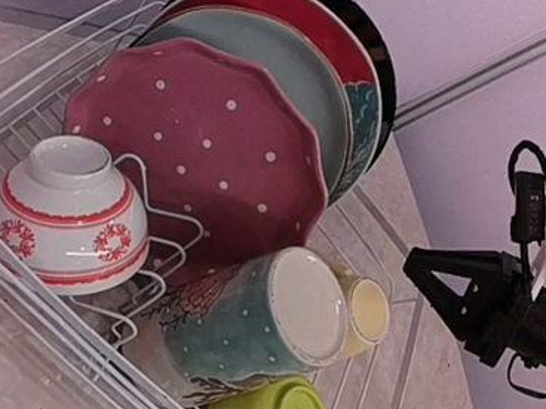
Between pixel (362, 185) and pixel (258, 120), the object deeper in the scene is pixel (362, 185).
The real-world distance between pixel (275, 141) and pixel (122, 94) is approximately 109 millimetres.
The camera sees pixel (275, 141) at a depth of 344 millimetres.
Between pixel (330, 43) and pixel (58, 181), the greater distance from the camera belongs to pixel (330, 43).
